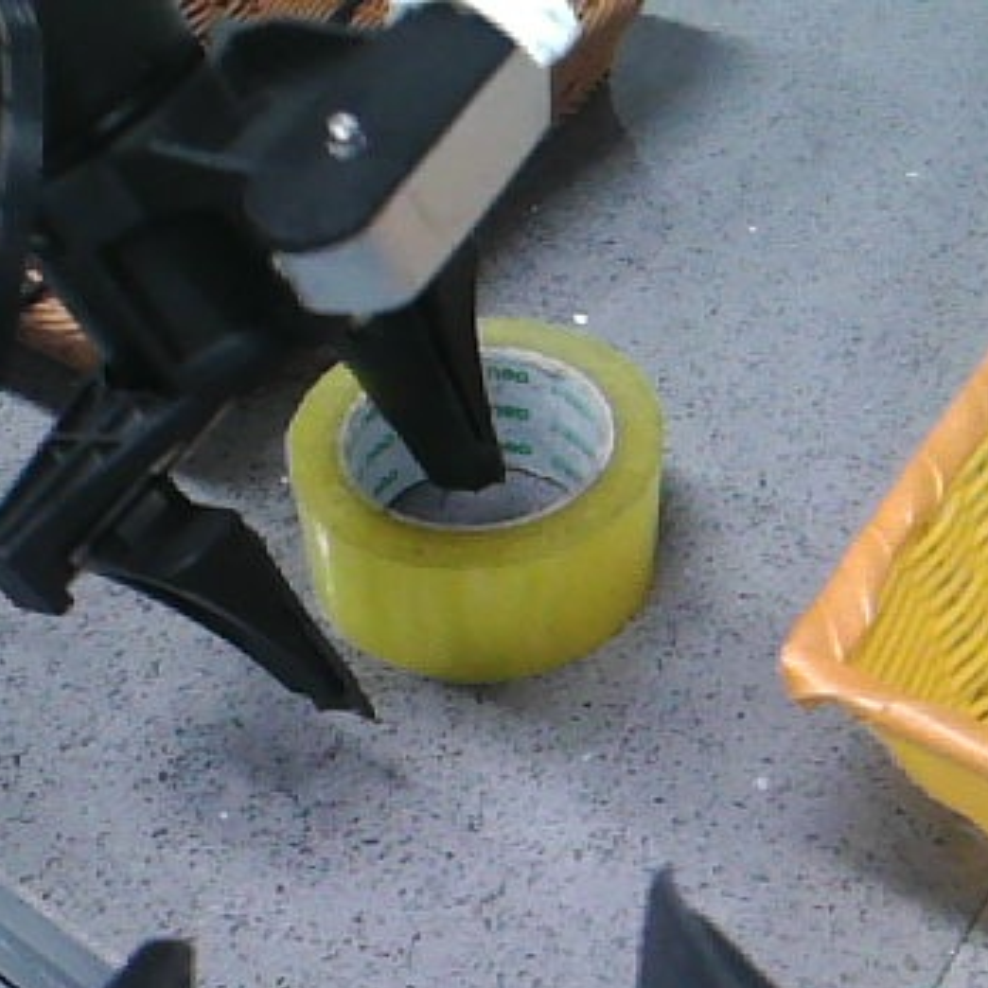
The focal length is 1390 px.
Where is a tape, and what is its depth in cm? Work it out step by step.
Pixel: (498, 583)
Opposite edges: (306, 539), (659, 468)
Apparent size = sqrt((659 - 306)^2 + (539 - 468)^2) = 360 px
Physical size: about 10.1 cm
Distance from the camera = focal length * physical size / apparent size = 1390 * 10.1 / 360 = 39.0 cm
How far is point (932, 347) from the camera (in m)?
0.48
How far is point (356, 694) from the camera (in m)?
0.36
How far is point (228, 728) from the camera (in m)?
0.40
